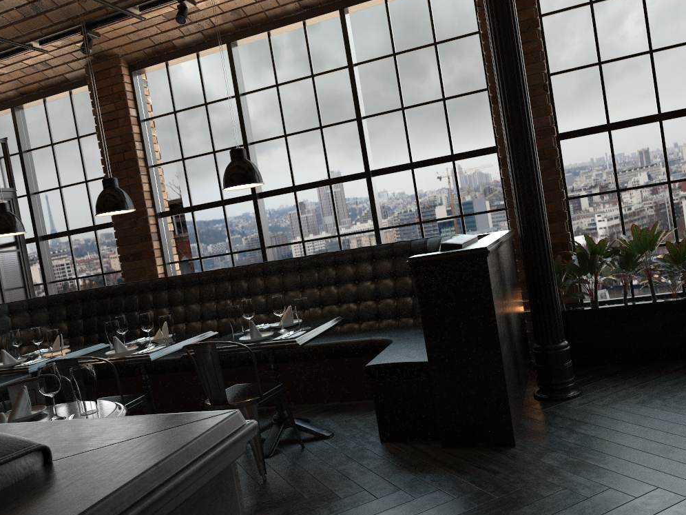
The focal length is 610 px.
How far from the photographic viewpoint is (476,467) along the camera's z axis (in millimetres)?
3270

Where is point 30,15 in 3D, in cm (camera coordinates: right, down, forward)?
(-265, -205, 521)

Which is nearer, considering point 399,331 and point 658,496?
point 658,496

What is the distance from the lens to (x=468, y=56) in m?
5.47

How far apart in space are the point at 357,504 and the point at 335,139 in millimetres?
3753

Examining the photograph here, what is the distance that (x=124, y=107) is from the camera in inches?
256

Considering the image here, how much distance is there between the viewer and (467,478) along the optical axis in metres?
3.16

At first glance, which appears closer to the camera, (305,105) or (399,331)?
(399,331)

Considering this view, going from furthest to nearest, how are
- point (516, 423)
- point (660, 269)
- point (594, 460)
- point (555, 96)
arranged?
point (555, 96)
point (660, 269)
point (516, 423)
point (594, 460)

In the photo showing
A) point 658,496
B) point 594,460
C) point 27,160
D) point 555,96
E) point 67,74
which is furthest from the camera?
point 27,160

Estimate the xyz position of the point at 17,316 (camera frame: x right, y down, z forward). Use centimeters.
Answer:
(-336, 60, 631)

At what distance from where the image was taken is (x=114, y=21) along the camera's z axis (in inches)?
206

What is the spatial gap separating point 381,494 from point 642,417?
1.66 m

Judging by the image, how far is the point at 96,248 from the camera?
23.1 ft

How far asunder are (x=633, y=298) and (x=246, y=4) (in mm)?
4361

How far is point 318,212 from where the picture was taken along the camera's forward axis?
609cm

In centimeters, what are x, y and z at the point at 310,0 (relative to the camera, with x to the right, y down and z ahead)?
(-30, -242, 576)

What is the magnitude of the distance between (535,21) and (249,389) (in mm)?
3733

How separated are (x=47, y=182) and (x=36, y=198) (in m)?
0.26

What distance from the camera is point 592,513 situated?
8.56 ft

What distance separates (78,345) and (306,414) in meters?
2.97

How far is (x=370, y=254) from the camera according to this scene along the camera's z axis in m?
5.35

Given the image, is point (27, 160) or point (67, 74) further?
point (27, 160)
